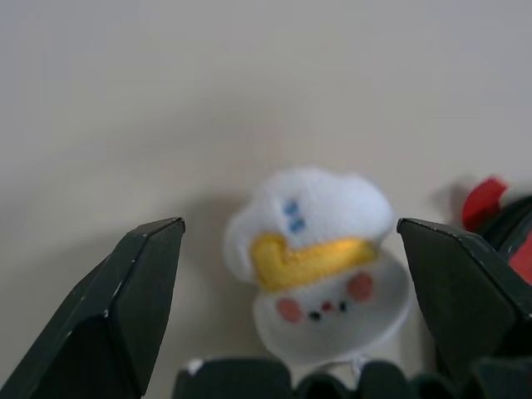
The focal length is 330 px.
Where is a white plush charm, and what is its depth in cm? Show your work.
Pixel: (311, 258)
Opposite edges: (293, 170), (338, 361)
Size in the image = √((338 − 293)² + (361 − 170)²) = 196 px
Actual size ≈ 6.4 cm
Depth = focal length × actual size / size in the image = 330 × 6.4 / 196 = 10.8 cm
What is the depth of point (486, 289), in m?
0.07
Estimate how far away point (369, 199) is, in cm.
10.8
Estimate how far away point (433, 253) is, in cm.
8.6
